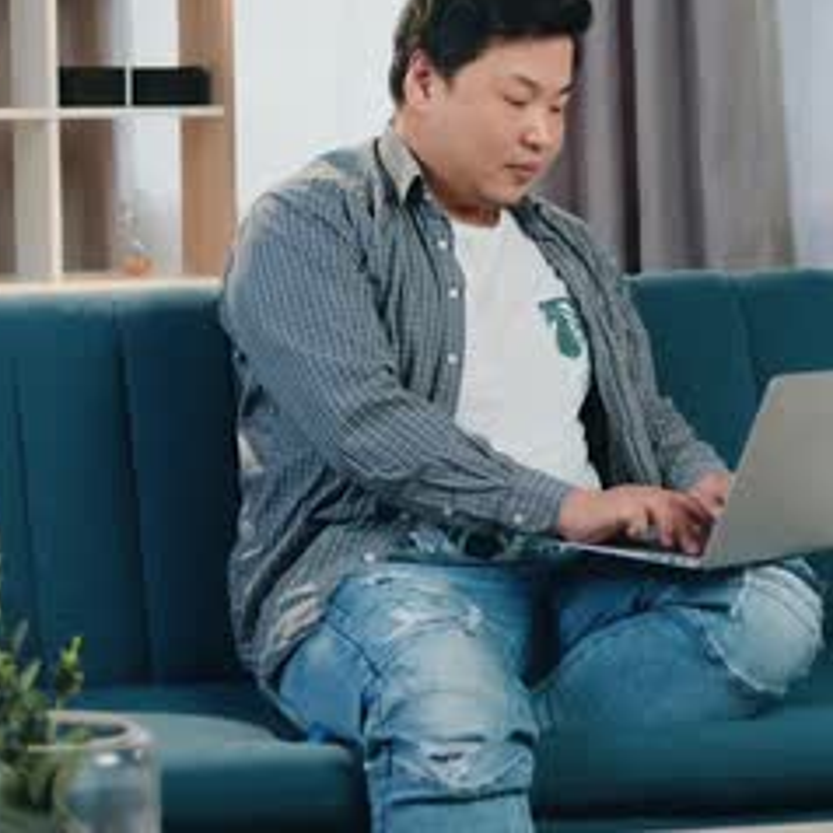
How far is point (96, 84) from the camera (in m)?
4.840
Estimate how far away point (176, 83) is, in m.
4.840
